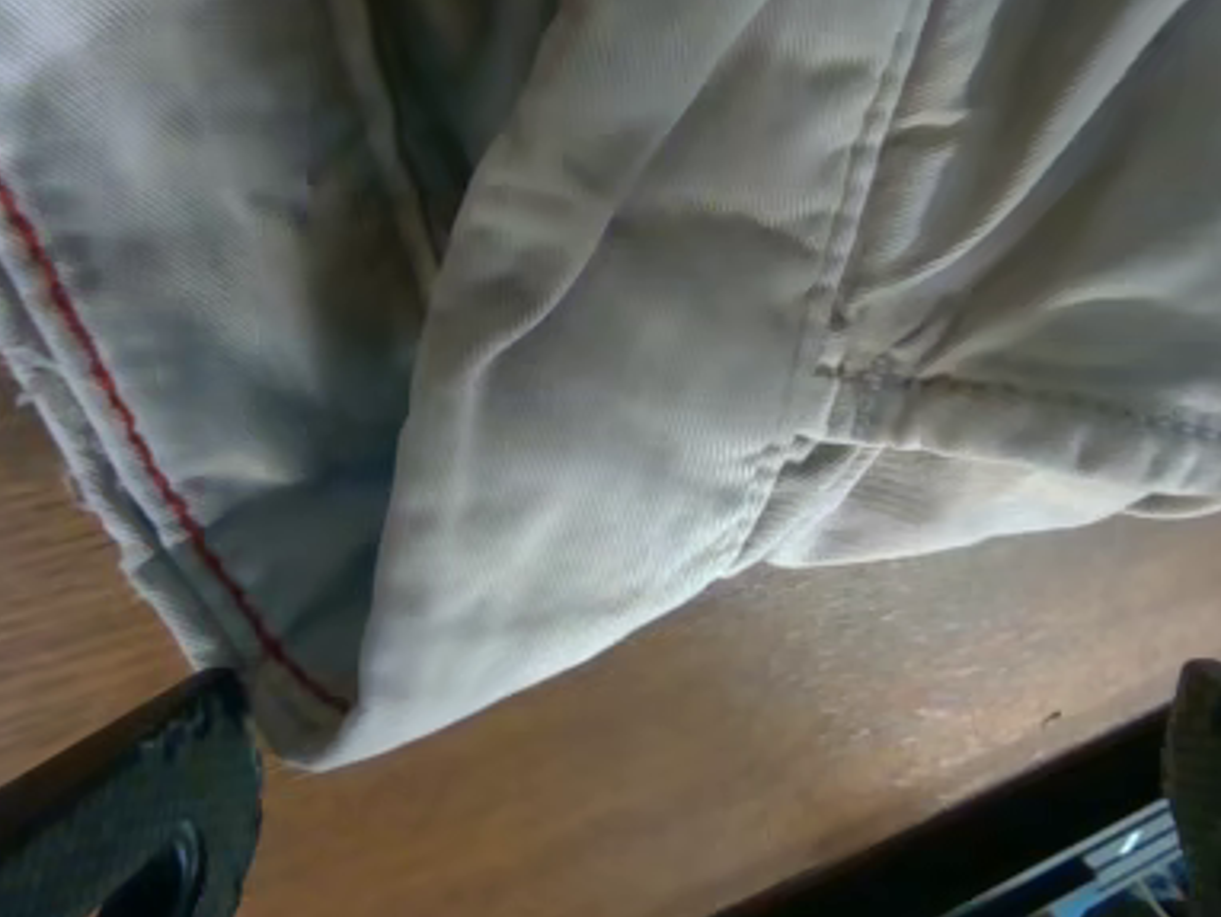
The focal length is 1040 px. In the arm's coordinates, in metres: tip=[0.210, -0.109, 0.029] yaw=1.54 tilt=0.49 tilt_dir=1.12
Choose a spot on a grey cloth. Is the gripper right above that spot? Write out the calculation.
Grey cloth: pixel (1024, 154)
Where the gripper would land: (602, 515)
Gap right in the image ≈ 0.054 m
Gap up in the image ≈ 0.031 m
Image right, in the arm's axes = (cos(yaw), sin(yaw)) = (cos(1.54), sin(1.54)) = (0.031, 1.000)
Image up, in the arm's axes = (-sin(yaw), cos(yaw)) = (-1.000, 0.031)
Move = gap right × image right + gap up × image up = 0.054 × (0.031, 1.000) + 0.031 × (-1.000, 0.031) = (-0.029, 0.055) m
New position = tip + move = (0.210, -0.109) + (-0.029, 0.055) = (0.181, -0.054) m
Length of the move = √((-0.029)² + 0.055²) = 0.062 m
Lined up (within 0.02 m)? 0.062 ≥ 0.02, so no
